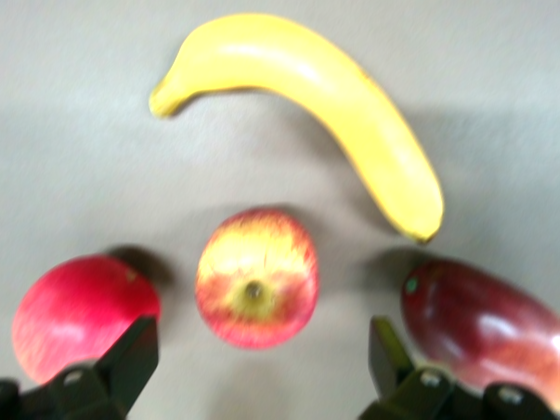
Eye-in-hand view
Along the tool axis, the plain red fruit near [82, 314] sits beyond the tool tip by 3 centimeters.
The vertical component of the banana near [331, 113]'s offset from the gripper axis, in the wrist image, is 11 centimeters up.
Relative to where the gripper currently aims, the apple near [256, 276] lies 0 centimeters to the left and 2 centimeters up.
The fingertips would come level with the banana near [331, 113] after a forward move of 4 centimeters.
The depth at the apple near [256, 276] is 18 centimeters.
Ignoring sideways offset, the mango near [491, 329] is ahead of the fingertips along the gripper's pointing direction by 3 centimeters.
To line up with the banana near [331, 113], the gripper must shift right.
